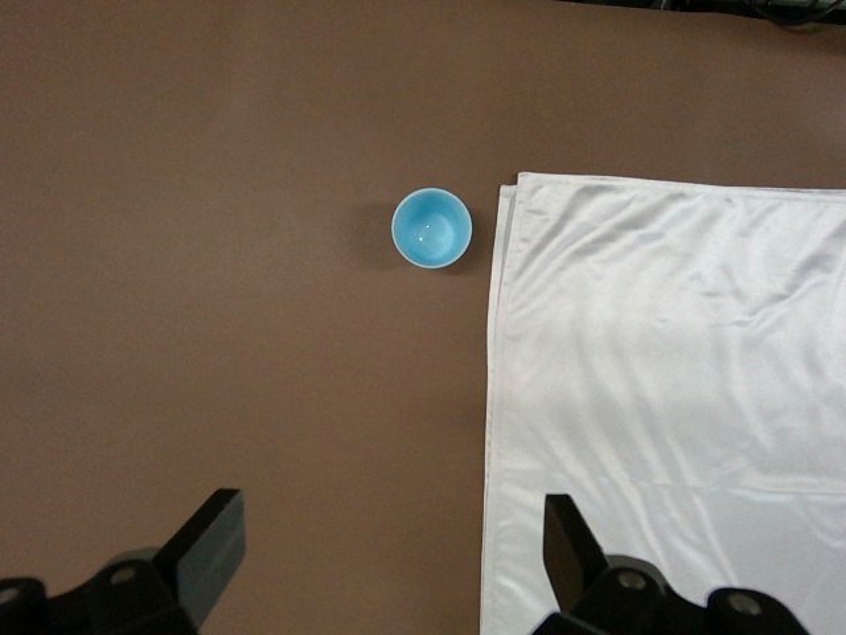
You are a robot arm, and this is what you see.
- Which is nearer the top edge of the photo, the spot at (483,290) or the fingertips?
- The spot at (483,290).
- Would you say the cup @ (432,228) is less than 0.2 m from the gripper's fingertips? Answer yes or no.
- No.
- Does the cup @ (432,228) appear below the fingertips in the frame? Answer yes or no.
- No.
